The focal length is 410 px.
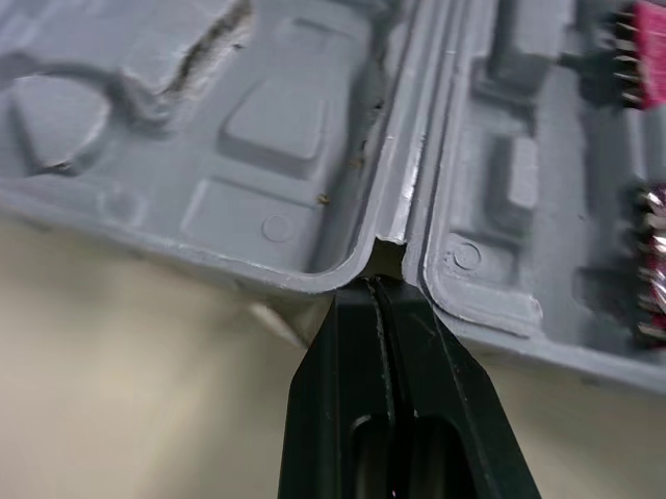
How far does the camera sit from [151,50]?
0.115 m

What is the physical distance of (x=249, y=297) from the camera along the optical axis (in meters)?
0.099

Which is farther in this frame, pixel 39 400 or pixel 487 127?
pixel 487 127

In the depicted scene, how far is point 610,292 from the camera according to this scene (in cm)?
10.6

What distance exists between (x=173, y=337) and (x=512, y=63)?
126mm

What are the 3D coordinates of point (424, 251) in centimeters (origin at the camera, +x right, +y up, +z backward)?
(2.0, 0.0, -9.5)

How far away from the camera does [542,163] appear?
122mm

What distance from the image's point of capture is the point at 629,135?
121 mm

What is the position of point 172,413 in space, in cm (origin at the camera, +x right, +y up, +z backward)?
(-3.8, -3.7, -9.4)

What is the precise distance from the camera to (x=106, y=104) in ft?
0.367

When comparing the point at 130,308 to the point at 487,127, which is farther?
the point at 487,127

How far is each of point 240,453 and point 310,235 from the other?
0.054 metres

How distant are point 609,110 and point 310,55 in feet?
0.321

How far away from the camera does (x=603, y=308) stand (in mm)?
104

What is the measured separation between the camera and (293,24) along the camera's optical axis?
0.139 m

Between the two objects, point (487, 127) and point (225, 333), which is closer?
point (225, 333)

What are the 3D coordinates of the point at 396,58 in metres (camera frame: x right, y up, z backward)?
(0.018, 0.057, -0.121)

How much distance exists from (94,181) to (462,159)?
3.95 inches

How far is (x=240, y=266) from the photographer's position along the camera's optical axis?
3.60 inches

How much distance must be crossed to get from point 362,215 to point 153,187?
5.9 cm

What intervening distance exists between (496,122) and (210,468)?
4.84 inches
